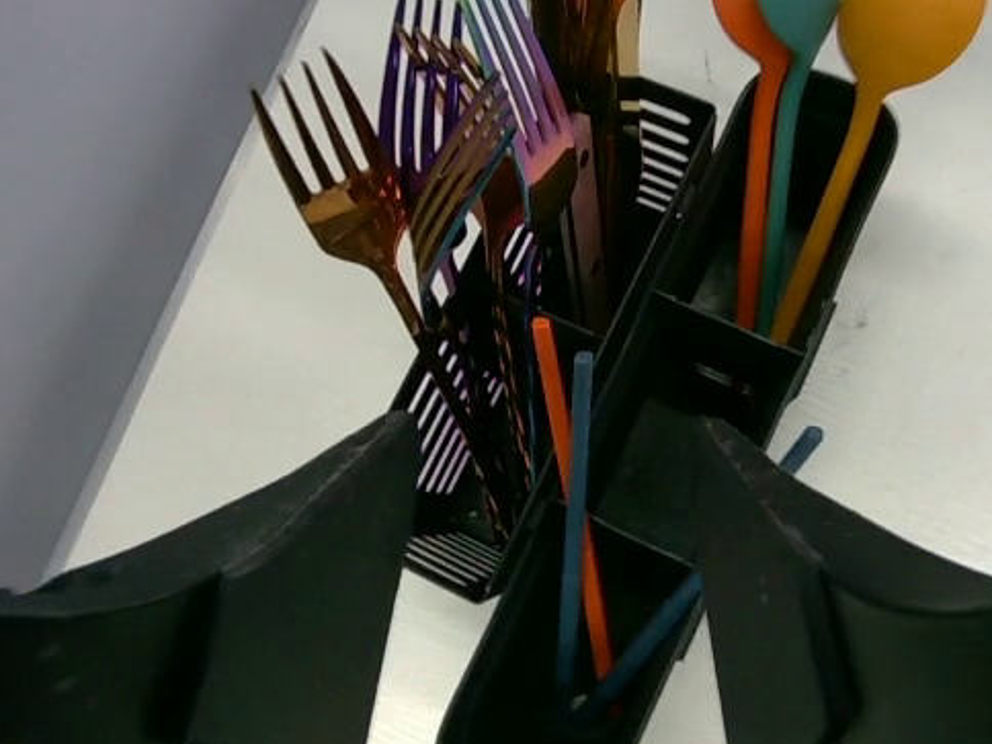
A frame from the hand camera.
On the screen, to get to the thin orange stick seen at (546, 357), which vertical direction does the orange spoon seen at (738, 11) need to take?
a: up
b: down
b: down
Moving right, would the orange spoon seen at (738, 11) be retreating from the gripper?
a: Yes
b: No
a: Yes
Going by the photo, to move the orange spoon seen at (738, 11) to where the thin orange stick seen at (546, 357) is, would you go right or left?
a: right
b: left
b: left
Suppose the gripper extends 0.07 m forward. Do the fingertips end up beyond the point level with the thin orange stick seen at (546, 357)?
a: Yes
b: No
a: Yes
